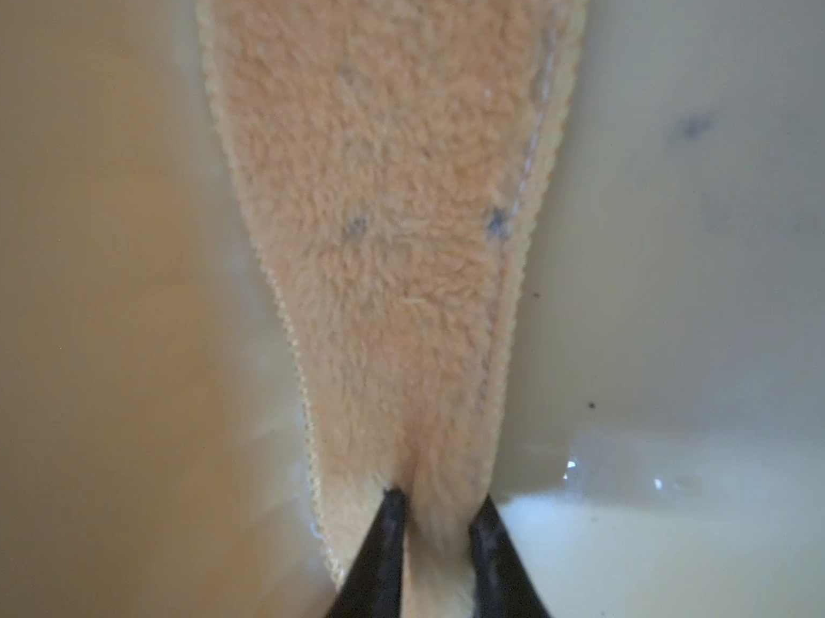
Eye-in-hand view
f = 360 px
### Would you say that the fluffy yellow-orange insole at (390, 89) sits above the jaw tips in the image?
Yes.

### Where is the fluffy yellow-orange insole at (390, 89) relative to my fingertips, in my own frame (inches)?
Travel 0.4 inches to the left, 3.6 inches up and 0.6 inches forward.

